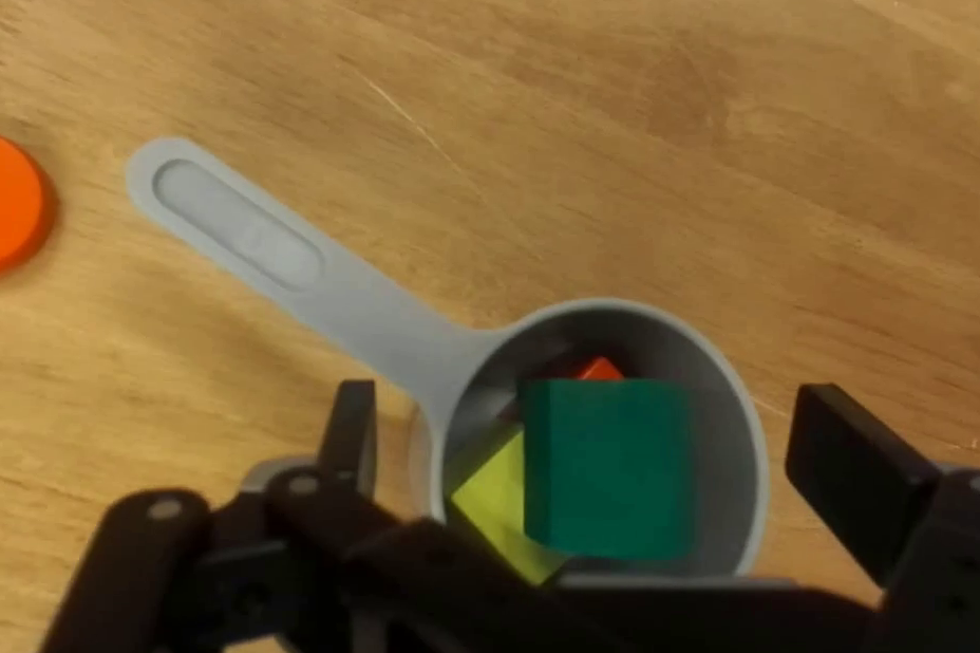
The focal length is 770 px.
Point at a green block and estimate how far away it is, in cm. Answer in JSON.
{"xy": [609, 492], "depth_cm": 19.6}
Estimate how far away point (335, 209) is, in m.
0.229
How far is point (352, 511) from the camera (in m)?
0.109
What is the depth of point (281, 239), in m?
0.170
